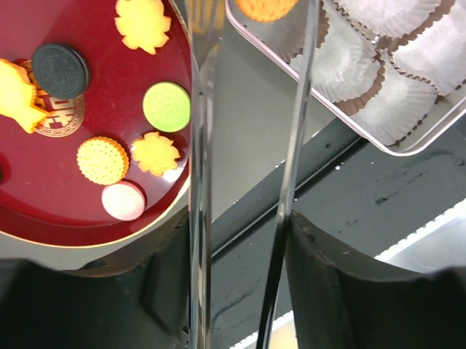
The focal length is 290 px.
Say how far the tool tip is from the black sandwich cookie at (60, 69). Round it.
=> I'd put it at 0.20 metres.
I need to know whether the orange flower cookie at (154, 152) is less than 0.3 metres from the hand's fingertips. (Y/N)
=> Y
do i go right to grab the red plate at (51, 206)? (Y/N)
=> N
the pink cookie at (124, 201) less than 0.1 metres from the end effector fingertips
(Y/N)
=> N
Estimate how much forward motion is left before the fingertips draw even with the red plate. Round it.
=> About 0.09 metres, forward only.
